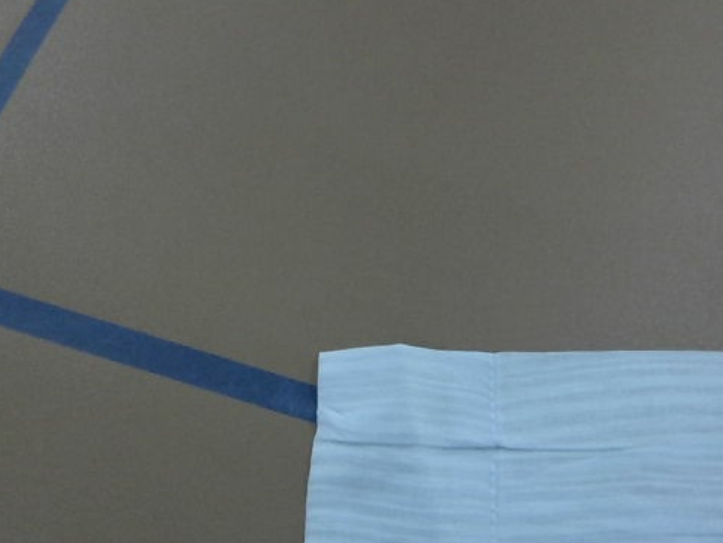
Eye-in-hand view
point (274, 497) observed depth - 17.1 centimeters
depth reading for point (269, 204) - 20.6 centimeters
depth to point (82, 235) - 19.6 centimeters
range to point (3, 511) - 16.2 centimeters
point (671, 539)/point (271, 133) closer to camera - Point (671, 539)
